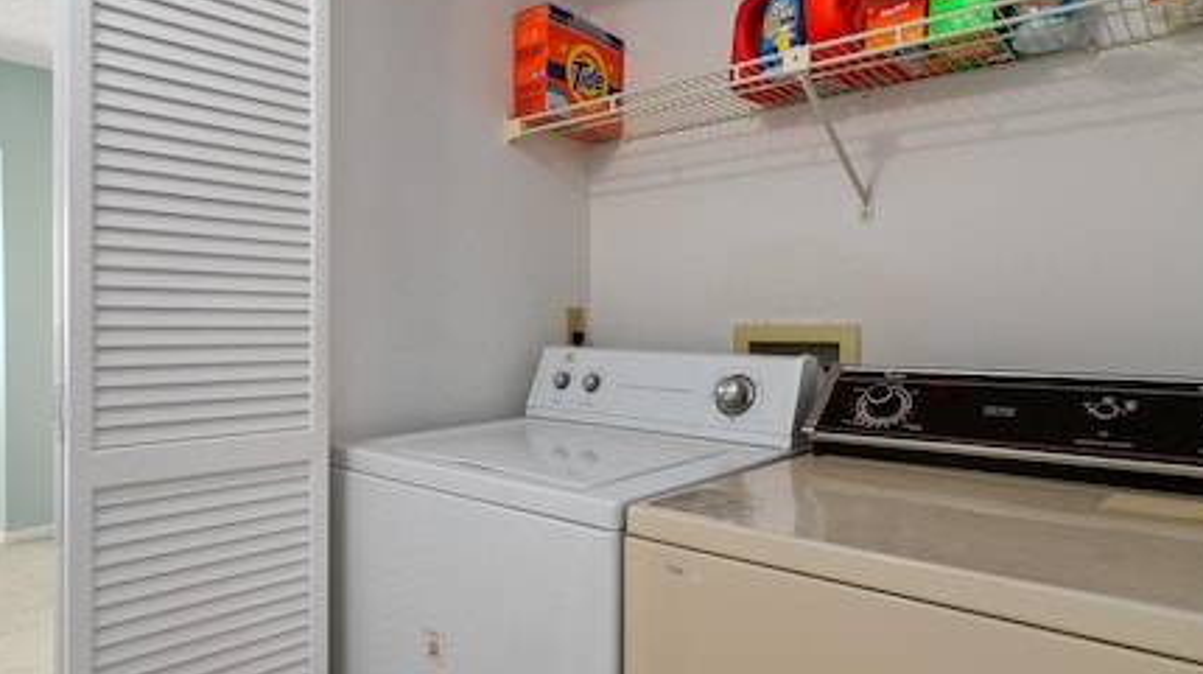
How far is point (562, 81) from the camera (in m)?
1.962
